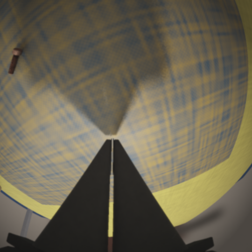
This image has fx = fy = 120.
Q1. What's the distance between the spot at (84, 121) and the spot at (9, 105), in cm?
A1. Straight line: 7.4 cm.

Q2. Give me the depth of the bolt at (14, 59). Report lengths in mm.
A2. It's 46 mm away.

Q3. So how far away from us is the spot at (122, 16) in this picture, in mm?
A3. The camera is 50 mm from the spot at (122, 16).

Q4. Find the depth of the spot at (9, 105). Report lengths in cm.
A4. Roughly 6.8 cm.

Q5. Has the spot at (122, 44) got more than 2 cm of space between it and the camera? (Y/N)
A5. Y.

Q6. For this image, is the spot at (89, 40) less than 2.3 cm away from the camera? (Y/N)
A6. N.

